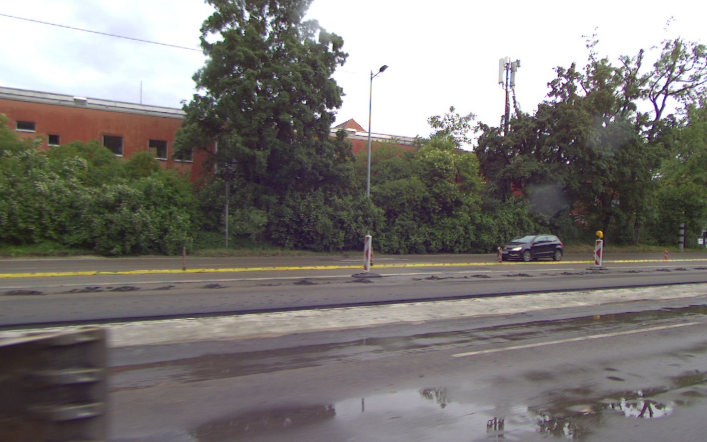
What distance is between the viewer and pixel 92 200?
20.5m

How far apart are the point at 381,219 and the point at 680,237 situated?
34534 mm

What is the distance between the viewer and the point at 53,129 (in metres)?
27.4

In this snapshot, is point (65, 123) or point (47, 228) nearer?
point (47, 228)

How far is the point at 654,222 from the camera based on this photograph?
44.2 metres

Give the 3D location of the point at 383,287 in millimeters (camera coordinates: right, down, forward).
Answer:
(731, 1557, 11831)

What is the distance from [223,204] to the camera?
76.0 feet

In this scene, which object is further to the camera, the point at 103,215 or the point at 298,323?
the point at 103,215

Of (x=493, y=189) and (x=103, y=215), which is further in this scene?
(x=493, y=189)

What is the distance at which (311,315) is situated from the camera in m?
8.63

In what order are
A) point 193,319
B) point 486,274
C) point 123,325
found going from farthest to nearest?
point 486,274 > point 193,319 > point 123,325

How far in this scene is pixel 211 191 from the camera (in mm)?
24992

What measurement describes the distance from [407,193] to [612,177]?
22.4 m

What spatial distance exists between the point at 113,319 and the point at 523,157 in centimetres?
3034

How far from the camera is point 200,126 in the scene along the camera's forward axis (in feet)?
88.7

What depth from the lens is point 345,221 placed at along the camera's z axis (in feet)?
85.6

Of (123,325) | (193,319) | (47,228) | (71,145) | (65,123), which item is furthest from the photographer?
(65,123)

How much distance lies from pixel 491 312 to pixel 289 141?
2024 cm

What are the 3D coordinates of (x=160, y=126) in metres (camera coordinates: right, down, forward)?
(-11.70, -5.46, 29.68)

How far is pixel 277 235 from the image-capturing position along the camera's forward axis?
26.0m

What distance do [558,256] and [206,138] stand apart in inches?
746

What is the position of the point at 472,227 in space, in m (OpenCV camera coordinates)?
(7.64, 0.43, 31.32)

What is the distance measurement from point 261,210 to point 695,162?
44335 mm
